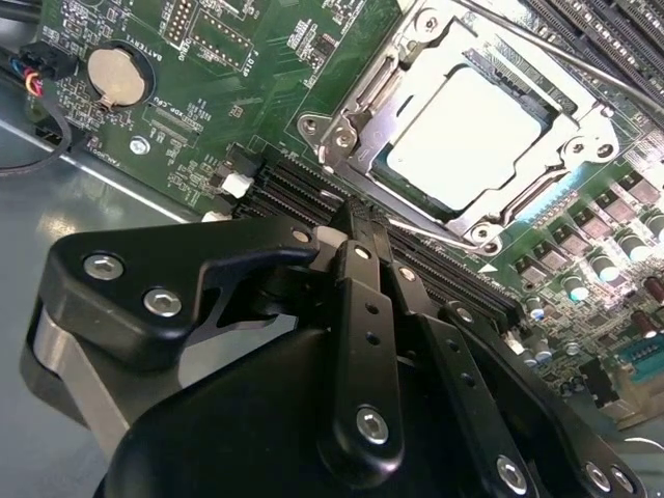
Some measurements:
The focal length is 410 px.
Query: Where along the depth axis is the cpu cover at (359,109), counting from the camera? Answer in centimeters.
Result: ~14.3 centimeters
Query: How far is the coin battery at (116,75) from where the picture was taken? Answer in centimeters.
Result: ~14.2 centimeters
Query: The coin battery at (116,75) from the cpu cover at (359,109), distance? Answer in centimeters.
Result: ~8.6 centimeters
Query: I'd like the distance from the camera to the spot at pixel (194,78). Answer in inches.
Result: ~5.8 inches
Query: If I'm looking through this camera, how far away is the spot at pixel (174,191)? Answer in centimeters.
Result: ~17.6 centimeters
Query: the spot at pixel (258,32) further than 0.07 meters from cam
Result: yes
